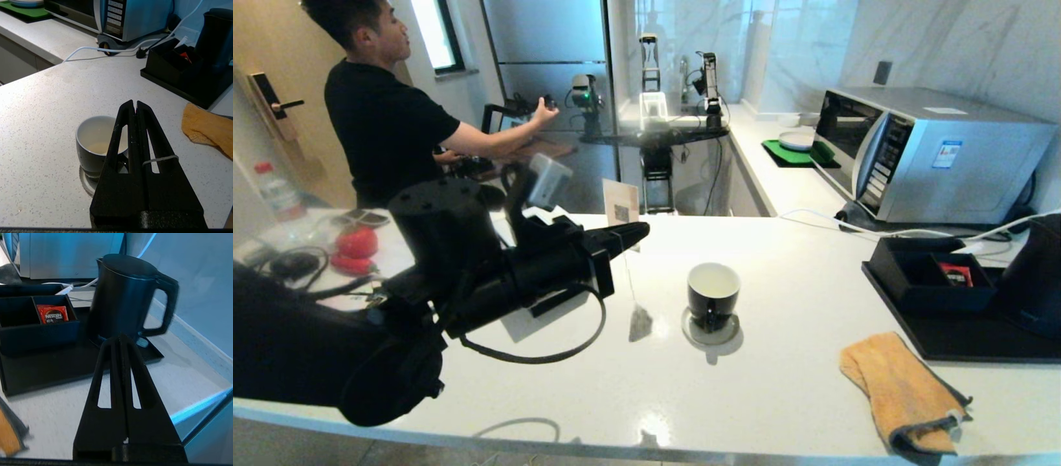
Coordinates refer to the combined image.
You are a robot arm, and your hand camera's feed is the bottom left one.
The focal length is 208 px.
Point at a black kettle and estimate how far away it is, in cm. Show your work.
Position in the image: (124, 297)
Edge pixels: (93, 297), (172, 317)
Apparent span = √((172 - 93)² + (317 - 297)²) = 81 px
True span ≈ 17.5 cm
Depth = focal length · true span / apparent span = 208 · 17.5 / 81 = 44.9 cm
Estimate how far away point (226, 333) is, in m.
0.51
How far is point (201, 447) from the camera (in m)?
0.66
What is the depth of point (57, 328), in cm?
43.0
